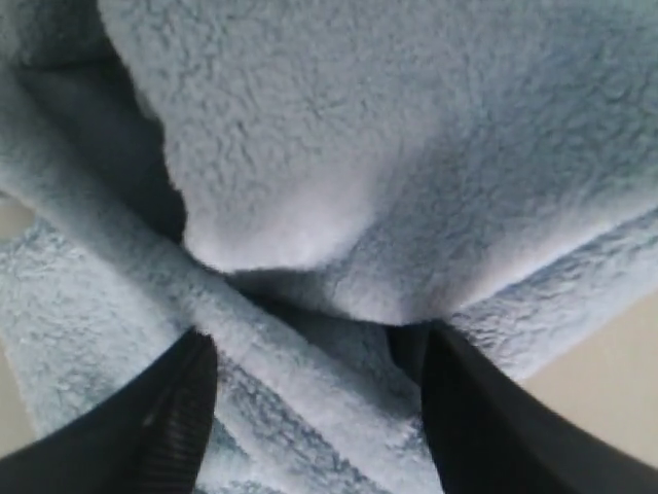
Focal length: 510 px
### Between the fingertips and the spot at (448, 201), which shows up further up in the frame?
The spot at (448, 201) is further up in the frame.

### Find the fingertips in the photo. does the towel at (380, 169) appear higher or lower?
The towel at (380, 169) is higher in the photo.

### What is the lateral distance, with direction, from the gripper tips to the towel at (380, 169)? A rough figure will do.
Should be 1 cm right.

